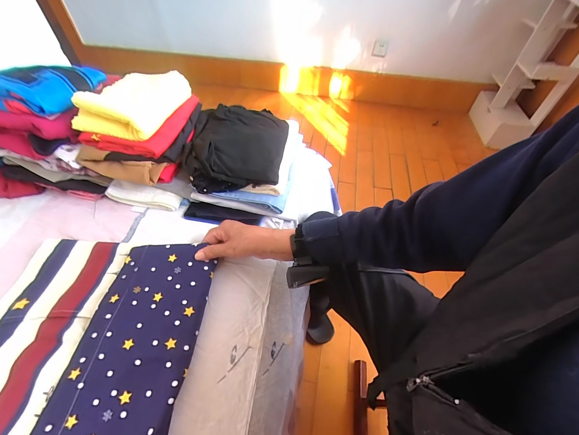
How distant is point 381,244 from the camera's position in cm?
39.0

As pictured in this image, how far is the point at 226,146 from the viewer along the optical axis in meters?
0.556

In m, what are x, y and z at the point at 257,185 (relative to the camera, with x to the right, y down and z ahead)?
(-0.063, -0.063, 0.536)

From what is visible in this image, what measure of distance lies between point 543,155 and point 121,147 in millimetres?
627

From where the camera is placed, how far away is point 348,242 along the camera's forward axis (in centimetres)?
40.2

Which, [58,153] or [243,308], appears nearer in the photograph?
[243,308]

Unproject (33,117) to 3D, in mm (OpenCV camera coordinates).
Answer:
(-486, -190, 507)

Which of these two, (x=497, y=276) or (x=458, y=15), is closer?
(x=497, y=276)

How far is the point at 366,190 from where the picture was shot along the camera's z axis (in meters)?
1.376

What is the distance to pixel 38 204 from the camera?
580 mm

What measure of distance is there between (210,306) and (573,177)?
45.0cm

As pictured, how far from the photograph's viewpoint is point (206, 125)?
0.618 meters

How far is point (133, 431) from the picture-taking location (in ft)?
1.058

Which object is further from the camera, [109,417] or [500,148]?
[500,148]

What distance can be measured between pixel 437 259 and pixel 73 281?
0.579m

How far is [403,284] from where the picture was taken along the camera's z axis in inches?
19.86

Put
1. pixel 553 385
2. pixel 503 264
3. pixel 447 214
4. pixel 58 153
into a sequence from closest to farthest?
pixel 553 385 → pixel 503 264 → pixel 447 214 → pixel 58 153

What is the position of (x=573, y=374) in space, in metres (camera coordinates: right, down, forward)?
(0.170, 0.094, 0.163)

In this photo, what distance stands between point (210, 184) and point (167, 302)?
23.4 cm

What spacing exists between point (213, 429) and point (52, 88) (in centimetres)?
65.7

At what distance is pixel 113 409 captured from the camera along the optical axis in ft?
1.106

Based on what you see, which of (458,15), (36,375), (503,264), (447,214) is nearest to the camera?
(503,264)

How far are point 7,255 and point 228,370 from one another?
1.557ft
